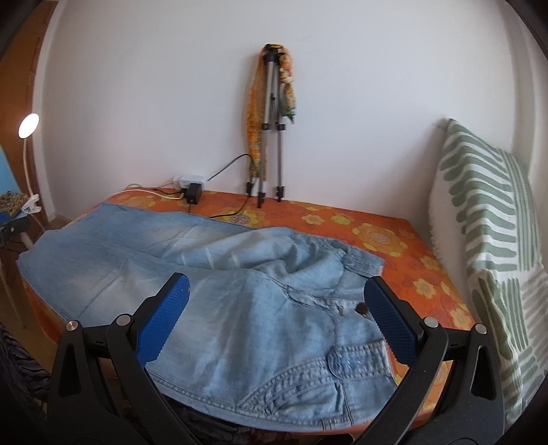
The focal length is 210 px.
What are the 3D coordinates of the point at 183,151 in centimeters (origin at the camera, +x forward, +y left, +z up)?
(71.1, 34.2, 25.9)

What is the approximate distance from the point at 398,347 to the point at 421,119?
769 mm

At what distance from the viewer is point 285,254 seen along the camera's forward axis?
413mm

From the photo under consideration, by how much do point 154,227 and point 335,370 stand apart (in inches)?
20.67

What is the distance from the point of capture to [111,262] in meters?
0.357

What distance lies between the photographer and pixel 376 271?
394 millimetres

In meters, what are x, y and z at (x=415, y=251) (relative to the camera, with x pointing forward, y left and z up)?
(0.511, -0.407, -0.091)

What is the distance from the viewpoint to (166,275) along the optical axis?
35.2 cm

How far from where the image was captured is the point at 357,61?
19.50 inches

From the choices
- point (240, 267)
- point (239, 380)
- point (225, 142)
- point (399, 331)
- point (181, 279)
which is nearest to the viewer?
point (399, 331)

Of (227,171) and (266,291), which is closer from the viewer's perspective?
(266,291)

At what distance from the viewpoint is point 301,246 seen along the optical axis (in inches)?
17.92

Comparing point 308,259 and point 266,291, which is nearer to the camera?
point 266,291

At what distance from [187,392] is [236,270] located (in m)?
0.215

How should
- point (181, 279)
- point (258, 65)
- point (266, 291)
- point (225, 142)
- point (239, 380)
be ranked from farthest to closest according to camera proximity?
point (225, 142)
point (258, 65)
point (266, 291)
point (239, 380)
point (181, 279)

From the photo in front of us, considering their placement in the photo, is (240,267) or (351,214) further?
(351,214)

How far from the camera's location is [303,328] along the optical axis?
0.270 m

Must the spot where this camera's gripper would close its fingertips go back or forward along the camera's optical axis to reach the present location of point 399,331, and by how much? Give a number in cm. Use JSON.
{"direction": "back", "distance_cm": 6.1}

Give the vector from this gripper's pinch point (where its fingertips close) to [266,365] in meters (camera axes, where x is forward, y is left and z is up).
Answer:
(0.090, 0.011, -0.144)

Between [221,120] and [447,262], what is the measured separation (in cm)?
84.2

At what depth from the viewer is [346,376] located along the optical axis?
20.8 centimetres

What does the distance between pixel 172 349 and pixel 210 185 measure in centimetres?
62.5

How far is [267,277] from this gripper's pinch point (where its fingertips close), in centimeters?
21.4

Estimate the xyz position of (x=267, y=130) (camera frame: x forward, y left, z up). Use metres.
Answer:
(0.590, 0.020, 0.266)

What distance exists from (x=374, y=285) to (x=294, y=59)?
692 mm

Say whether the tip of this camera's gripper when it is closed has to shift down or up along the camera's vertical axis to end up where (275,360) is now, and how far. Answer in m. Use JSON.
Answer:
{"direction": "down", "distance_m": 0.140}

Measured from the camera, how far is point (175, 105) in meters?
0.633
